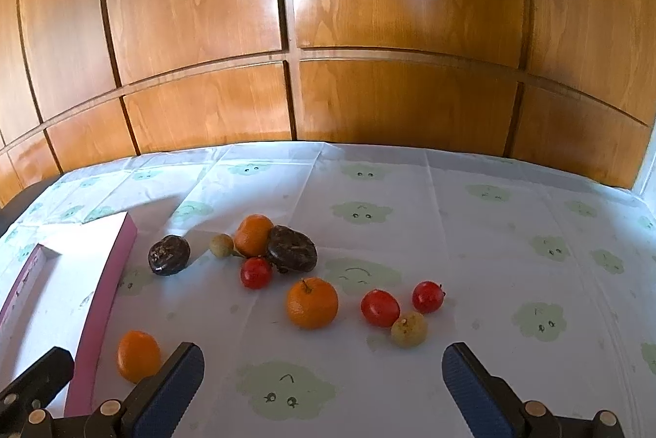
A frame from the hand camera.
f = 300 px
If the column index for the red tomato at [257, 272] were accidentally copied from the yellowish fruit at [408, 329], would it be too large or too small, with columns numbered left to right? Too large.
Printed on a clear overhead transparency and flipped over, which side of the yellowish fruit at [408, 329] would the small pale fruit at [220, 245] show up on, right or left? Right.
Scanning the photo from top to bottom, which of the yellowish fruit at [408, 329] or the small pale fruit at [220, 245] would you reach last? The yellowish fruit.
Which way should the dark wrinkled fruit at [168, 253] slide to reach the nearer side edge of the photo, right or left? Left.
